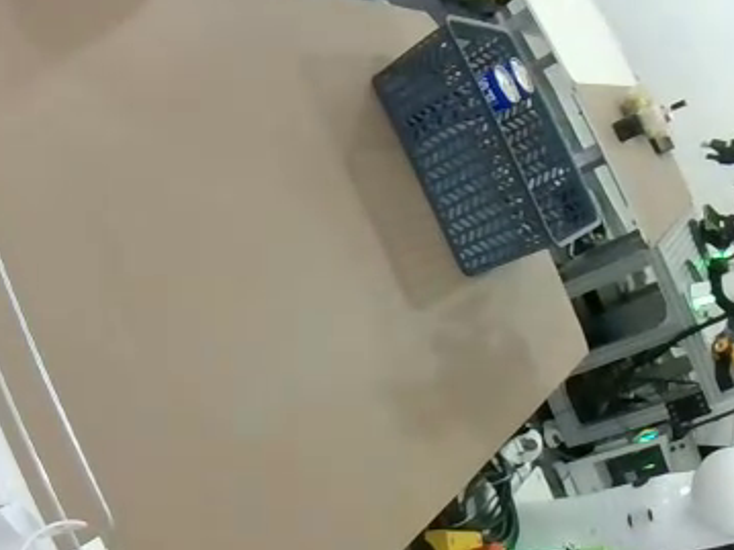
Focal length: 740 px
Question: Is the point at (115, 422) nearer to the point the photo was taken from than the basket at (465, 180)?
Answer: Yep.

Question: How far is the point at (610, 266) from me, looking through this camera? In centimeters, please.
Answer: 273.6 cm.

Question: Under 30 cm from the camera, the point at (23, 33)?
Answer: Nope.

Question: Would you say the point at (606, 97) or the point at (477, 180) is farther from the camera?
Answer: The point at (606, 97).

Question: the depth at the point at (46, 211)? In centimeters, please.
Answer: 47.8 cm.

